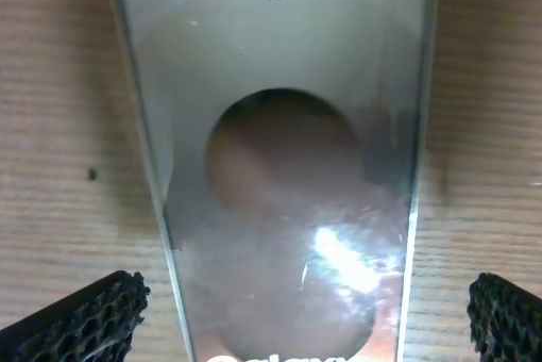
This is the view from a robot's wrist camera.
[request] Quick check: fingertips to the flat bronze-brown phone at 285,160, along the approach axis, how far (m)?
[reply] I'd say 0.020 m.
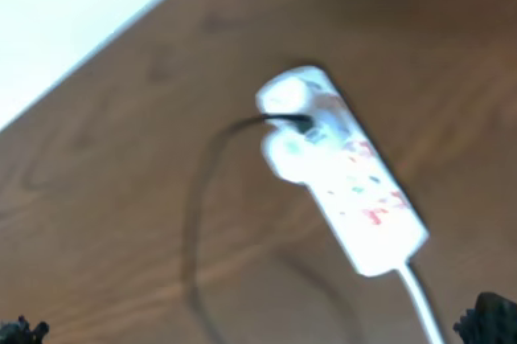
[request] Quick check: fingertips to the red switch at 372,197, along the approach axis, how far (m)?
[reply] I'd say 0.267 m.
